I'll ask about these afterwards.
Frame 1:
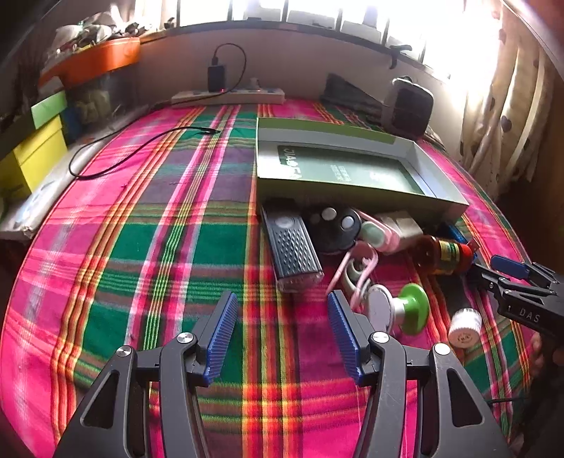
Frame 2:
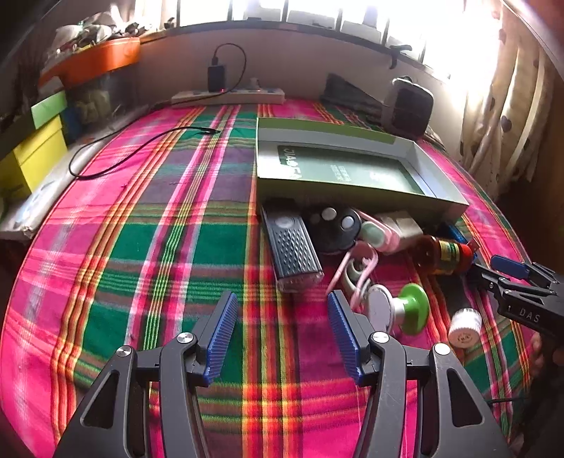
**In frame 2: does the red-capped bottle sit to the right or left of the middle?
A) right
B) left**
A) right

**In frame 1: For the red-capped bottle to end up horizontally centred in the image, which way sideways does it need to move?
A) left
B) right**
A) left

